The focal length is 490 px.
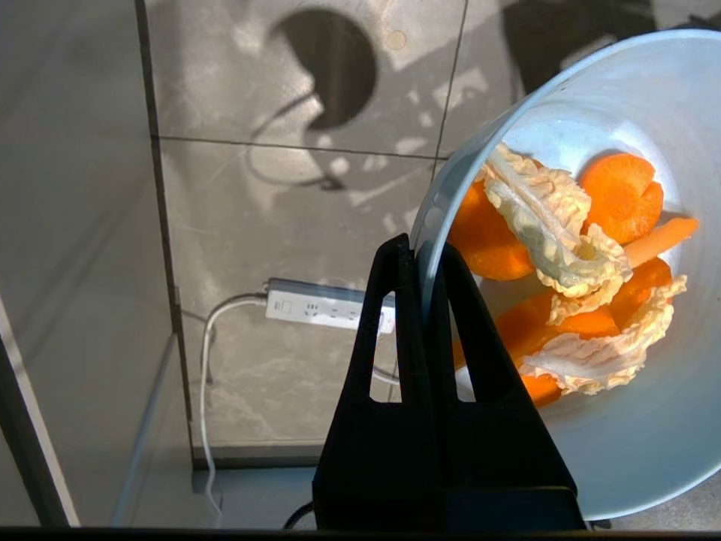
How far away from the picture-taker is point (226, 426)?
93.7 cm

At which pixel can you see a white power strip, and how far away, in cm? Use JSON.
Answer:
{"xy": [330, 305], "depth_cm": 76.8}

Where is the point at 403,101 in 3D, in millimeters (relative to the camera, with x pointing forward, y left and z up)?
(646, -57, 224)

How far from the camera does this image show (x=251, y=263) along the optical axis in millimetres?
750

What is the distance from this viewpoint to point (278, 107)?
0.632 metres

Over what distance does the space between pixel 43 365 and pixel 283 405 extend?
2.110ft

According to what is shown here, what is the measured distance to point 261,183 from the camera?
26.96 inches

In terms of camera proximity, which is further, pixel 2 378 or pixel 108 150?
pixel 108 150

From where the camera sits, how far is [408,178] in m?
0.703

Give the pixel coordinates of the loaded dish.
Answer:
[676,300]

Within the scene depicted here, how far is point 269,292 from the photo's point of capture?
29.47 inches

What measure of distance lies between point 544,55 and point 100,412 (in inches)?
25.61

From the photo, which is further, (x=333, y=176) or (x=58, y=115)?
(x=333, y=176)

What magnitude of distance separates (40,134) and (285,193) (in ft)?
1.317

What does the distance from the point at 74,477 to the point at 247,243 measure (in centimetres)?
41.5

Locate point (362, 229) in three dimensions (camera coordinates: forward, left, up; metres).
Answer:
(0.739, -0.003, 0.061)

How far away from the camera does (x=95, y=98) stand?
0.388 meters

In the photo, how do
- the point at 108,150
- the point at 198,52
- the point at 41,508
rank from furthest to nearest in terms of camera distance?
the point at 198,52 > the point at 108,150 > the point at 41,508

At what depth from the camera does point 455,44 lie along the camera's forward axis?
2.017 ft
